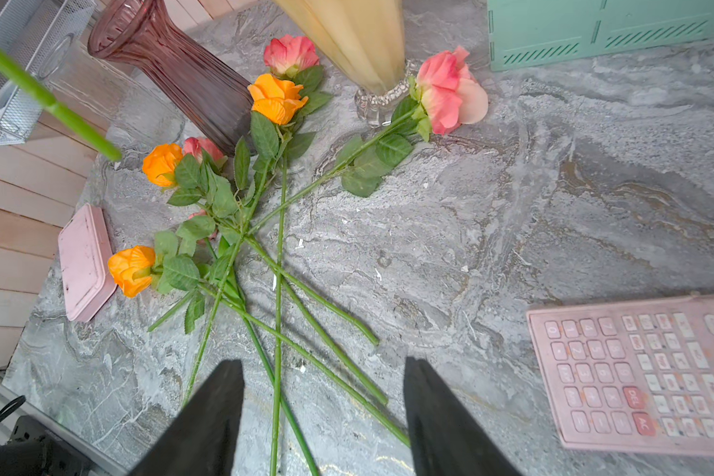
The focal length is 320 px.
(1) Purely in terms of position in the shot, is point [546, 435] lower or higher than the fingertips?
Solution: lower
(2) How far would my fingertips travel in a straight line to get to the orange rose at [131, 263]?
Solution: 0.45 meters
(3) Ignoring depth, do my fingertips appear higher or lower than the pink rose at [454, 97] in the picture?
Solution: lower
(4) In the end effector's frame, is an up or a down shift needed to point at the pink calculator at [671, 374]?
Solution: down
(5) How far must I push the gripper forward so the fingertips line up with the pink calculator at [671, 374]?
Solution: 0.07 meters
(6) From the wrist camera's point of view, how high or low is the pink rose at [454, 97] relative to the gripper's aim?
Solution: up: 0.03 meters
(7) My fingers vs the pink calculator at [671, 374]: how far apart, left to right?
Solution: right: 0.22 meters
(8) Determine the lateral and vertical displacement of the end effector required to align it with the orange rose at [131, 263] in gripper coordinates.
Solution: left: 0.27 meters and down: 0.20 meters
